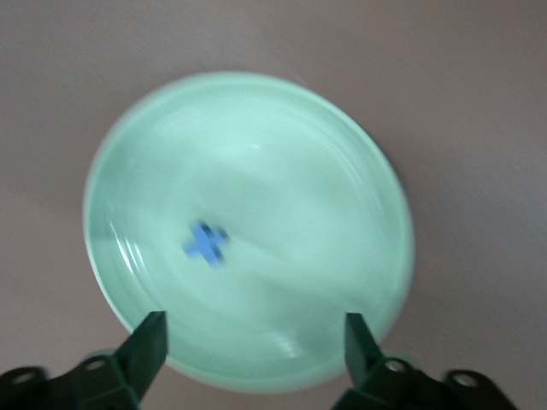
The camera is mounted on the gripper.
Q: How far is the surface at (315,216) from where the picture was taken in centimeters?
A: roughly 20.9 cm
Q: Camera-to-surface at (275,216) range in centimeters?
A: roughly 21.3 cm
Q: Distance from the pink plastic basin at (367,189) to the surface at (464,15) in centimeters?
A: not in view
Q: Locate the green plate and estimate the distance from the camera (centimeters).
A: (342,154), 19.0 cm
